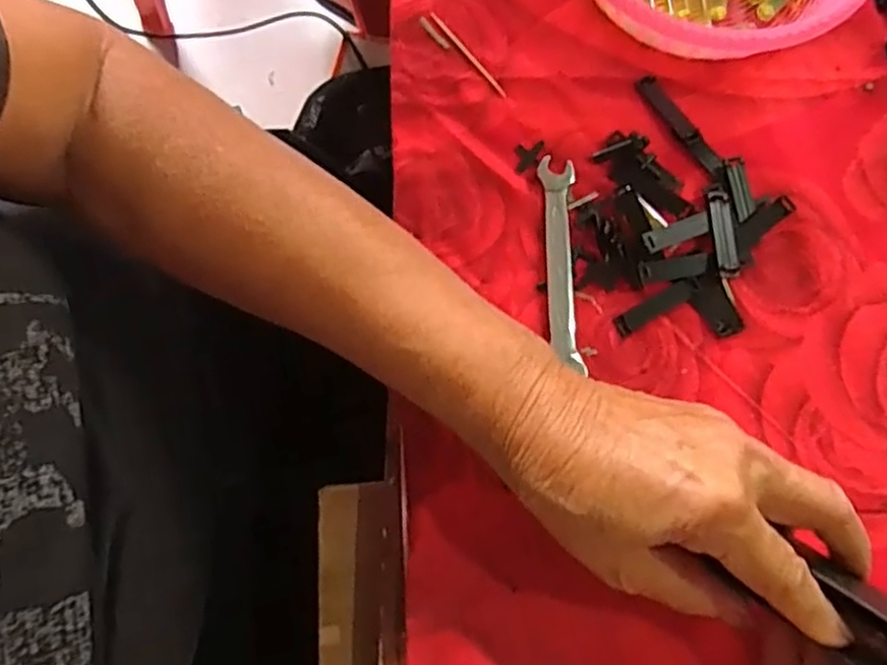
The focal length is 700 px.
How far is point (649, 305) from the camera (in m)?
0.34
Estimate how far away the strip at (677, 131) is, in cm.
37.0
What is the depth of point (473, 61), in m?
0.37
